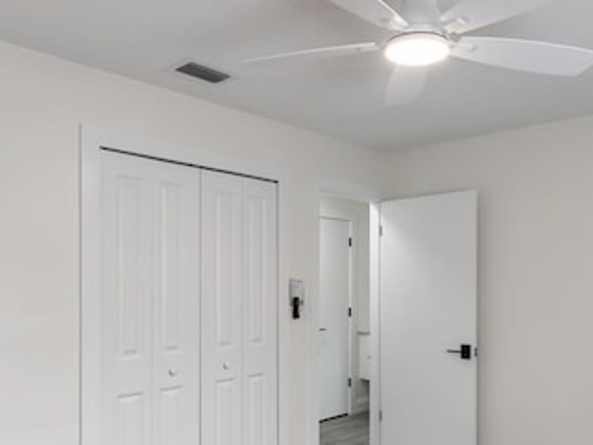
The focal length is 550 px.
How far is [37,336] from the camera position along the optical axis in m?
2.49

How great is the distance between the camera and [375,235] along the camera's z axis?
4.54 m

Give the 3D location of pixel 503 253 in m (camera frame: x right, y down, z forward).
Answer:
(1.48, 0.24, 3.95)

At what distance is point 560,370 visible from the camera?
3585mm

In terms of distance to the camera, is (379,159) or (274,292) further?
(379,159)

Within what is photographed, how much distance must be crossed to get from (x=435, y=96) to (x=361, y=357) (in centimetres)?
344

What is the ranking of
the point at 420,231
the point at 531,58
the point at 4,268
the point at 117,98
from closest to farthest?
1. the point at 531,58
2. the point at 4,268
3. the point at 117,98
4. the point at 420,231

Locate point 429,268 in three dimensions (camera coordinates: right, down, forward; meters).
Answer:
(1.01, 0.37, 4.17)

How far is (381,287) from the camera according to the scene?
447 cm

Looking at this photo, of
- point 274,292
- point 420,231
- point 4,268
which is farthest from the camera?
point 420,231

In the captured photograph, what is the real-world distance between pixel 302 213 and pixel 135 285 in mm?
1362

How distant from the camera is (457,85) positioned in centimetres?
308

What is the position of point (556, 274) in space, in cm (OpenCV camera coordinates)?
(174, 36, 368)

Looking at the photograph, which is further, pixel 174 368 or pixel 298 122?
pixel 298 122

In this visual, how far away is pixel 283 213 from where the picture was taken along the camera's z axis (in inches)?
145

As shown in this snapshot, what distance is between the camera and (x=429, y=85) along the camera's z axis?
10.1 ft

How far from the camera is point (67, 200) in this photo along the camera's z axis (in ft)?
8.79

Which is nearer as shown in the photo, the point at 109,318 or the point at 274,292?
the point at 109,318

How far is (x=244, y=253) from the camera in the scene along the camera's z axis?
3452 millimetres

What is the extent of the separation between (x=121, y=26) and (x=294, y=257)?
186cm

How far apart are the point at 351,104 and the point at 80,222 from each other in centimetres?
171

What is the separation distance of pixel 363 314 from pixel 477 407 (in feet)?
7.22

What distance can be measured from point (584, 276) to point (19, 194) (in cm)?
334
